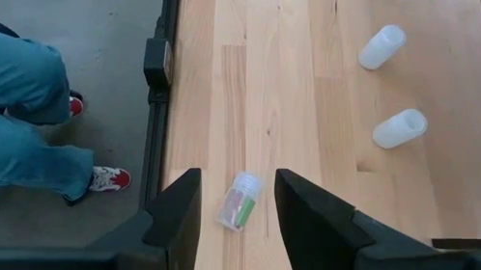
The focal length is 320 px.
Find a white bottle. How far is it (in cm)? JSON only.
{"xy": [386, 40], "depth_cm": 38.8}
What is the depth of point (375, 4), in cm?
48.0
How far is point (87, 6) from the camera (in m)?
1.419
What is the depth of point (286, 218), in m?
0.097
